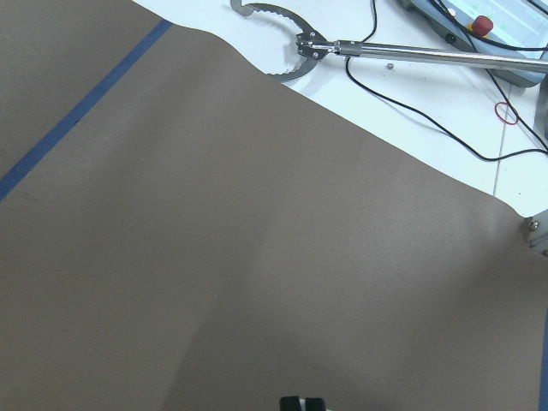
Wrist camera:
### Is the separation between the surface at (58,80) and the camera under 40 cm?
yes

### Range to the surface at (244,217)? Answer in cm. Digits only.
28.7

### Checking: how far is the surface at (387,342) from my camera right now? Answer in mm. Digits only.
276

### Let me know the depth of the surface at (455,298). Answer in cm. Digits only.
30.6

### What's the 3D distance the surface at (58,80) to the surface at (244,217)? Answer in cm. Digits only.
17.1

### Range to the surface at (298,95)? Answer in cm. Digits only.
35.2

